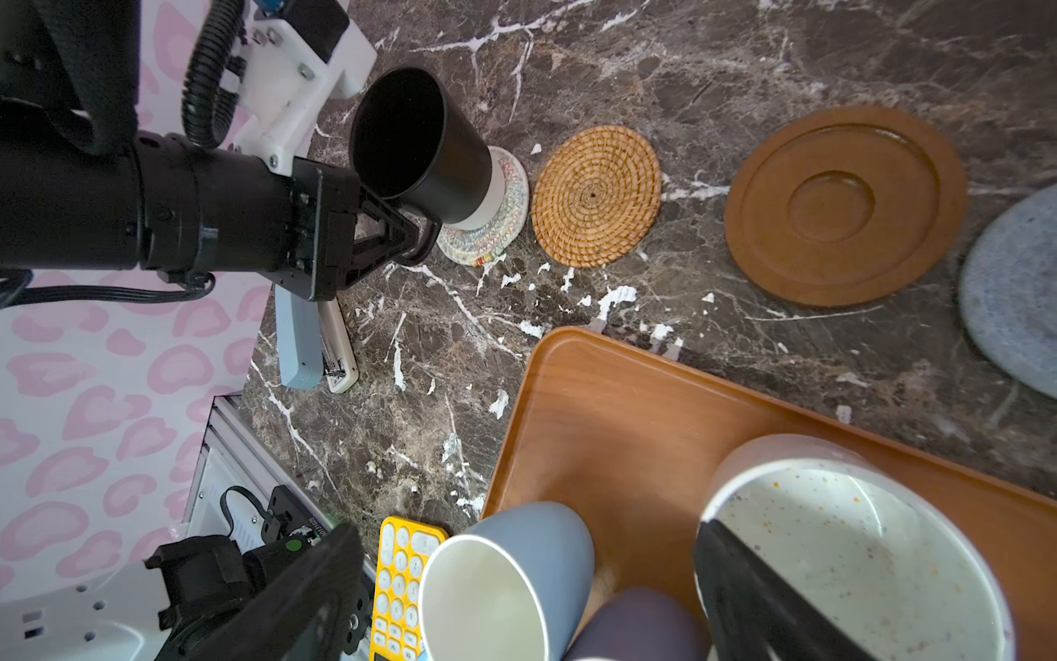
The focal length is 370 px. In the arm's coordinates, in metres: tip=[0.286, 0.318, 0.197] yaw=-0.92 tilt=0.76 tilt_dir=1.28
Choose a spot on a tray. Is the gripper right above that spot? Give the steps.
Tray: at (600, 412)
Where the gripper would land: (658, 444)
Gap right in the image ≈ -0.041 m
Gap up in the image ≈ 0.019 m
Image right, in the arm's axes = (cos(yaw), sin(yaw)) = (cos(-0.92), sin(-0.92)) = (0.606, -0.796)
Image up, in the arm's axes = (-sin(yaw), cos(yaw)) = (0.796, 0.606)
Move = gap right × image right + gap up × image up = -0.041 × (0.606, -0.796) + 0.019 × (0.796, 0.606) = (-0.010, 0.044) m
New position = tip + move = (0.286, 0.318) + (-0.010, 0.044) = (0.276, 0.362) m
Length of the move = √((-0.010)² + 0.044²) = 0.045 m
Lined up (within 0.02 m)? 0.045 ≥ 0.02, so no
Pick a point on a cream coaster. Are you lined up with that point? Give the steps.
Cream coaster: at (506, 230)
Where the gripper would land: (658, 444)
Gap right in the image ≈ -0.120 m
Gap up in the image ≈ 0.162 m
Image right, in the arm's axes = (cos(yaw), sin(yaw)) = (cos(-0.92), sin(-0.92)) = (0.606, -0.796)
Image up, in the arm's axes = (-sin(yaw), cos(yaw)) = (0.796, 0.606)
Move = gap right × image right + gap up × image up = -0.120 × (0.606, -0.796) + 0.162 × (0.796, 0.606) = (0.056, 0.194) m
New position = tip + move = (0.286, 0.318) + (0.056, 0.194) = (0.342, 0.512) m
Length of the move = √(0.056² + 0.194²) = 0.202 m
Lined up (within 0.02 m)? 0.202 ≥ 0.02, so no
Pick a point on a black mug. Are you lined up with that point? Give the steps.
Black mug: at (423, 144)
Where the gripper would land: (658, 444)
Gap right in the image ≈ -0.174 m
Gap up in the image ≈ 0.227 m
Image right, in the arm's axes = (cos(yaw), sin(yaw)) = (cos(-0.92), sin(-0.92)) = (0.606, -0.796)
Image up, in the arm's axes = (-sin(yaw), cos(yaw)) = (0.796, 0.606)
Move = gap right × image right + gap up × image up = -0.174 × (0.606, -0.796) + 0.227 × (0.796, 0.606) = (0.075, 0.276) m
New position = tip + move = (0.286, 0.318) + (0.075, 0.276) = (0.361, 0.594) m
Length of the move = √(0.075² + 0.276²) = 0.286 m
Lined up (within 0.02 m)? 0.286 ≥ 0.02, so no
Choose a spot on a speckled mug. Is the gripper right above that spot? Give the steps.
Speckled mug: at (857, 545)
Where the gripper would land: (658, 444)
Gap right in the image ≈ 0.100 m
Gap up in the image ≈ -0.040 m
Image right, in the arm's axes = (cos(yaw), sin(yaw)) = (cos(-0.92), sin(-0.92)) = (0.606, -0.796)
Image up, in the arm's axes = (-sin(yaw), cos(yaw)) = (0.796, 0.606)
Move = gap right × image right + gap up × image up = 0.100 × (0.606, -0.796) + (-0.040) × (0.796, 0.606) = (0.029, -0.104) m
New position = tip + move = (0.286, 0.318) + (0.029, -0.104) = (0.315, 0.214) m
Length of the move = √(0.029² + (-0.104)²) = 0.108 m
Lined up (within 0.02 m)? 0.108 ≥ 0.02, so no
